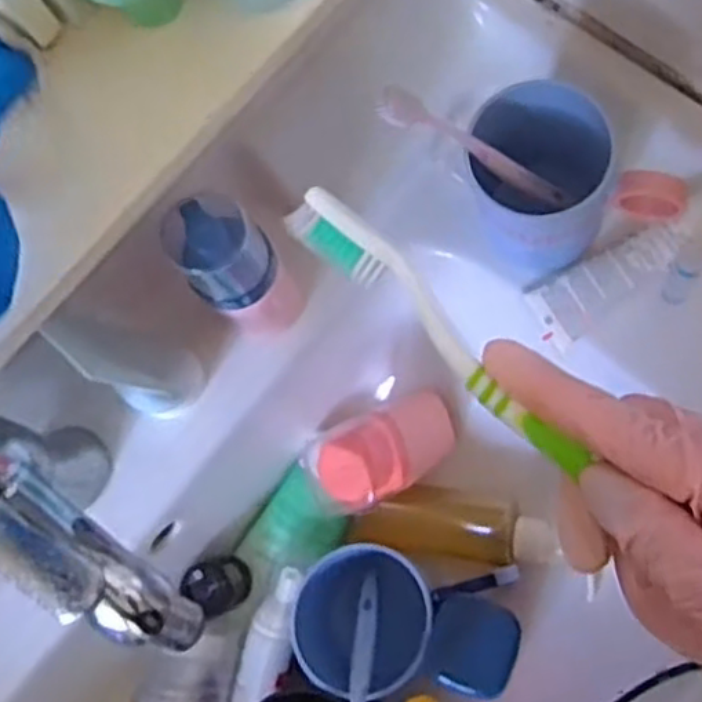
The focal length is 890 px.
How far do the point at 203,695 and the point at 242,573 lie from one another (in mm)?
74

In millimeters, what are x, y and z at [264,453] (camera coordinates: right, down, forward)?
(-55, 66, 613)

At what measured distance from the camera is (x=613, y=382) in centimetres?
52.0

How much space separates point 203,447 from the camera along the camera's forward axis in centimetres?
56.5

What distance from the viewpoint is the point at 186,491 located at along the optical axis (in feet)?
1.87

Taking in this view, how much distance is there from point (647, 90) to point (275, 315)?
0.27 m

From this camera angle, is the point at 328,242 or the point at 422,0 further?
the point at 422,0

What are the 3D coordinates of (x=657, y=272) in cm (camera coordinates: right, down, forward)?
(18.0, -4.6, 49.9)

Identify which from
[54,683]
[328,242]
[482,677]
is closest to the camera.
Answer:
[328,242]

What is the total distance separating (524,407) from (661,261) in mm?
290

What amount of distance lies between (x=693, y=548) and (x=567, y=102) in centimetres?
28.9

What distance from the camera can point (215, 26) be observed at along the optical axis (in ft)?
1.15

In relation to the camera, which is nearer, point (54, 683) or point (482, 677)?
point (482, 677)

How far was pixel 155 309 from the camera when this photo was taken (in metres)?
0.53

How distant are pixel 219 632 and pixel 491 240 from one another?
305mm

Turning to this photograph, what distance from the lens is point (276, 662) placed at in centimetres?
60.1

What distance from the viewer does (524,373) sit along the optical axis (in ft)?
0.81

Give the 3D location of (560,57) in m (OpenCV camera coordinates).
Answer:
(0.133, -0.188, 0.541)

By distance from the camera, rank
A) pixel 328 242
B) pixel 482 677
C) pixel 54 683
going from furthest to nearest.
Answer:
pixel 54 683
pixel 482 677
pixel 328 242

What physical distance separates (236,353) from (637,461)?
1.179 feet

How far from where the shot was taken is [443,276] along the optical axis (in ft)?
1.85

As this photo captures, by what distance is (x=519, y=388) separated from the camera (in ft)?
0.81
